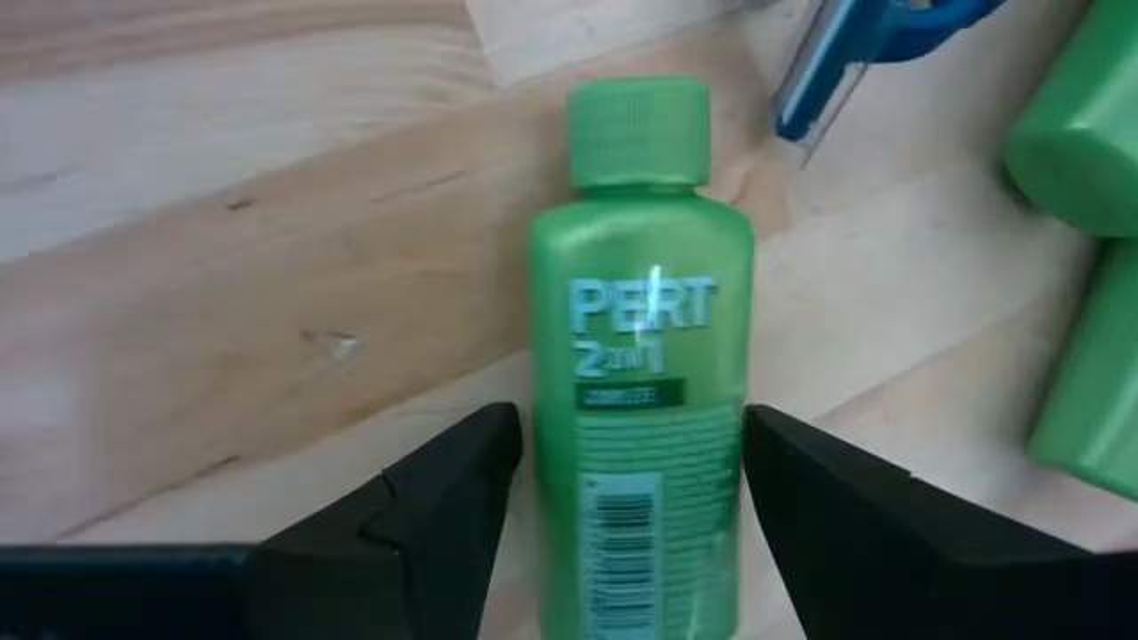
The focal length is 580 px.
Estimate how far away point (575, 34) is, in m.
0.088
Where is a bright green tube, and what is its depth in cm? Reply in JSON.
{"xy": [642, 392], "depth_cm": 8.1}
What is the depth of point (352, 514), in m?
0.063
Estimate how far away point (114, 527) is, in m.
0.087
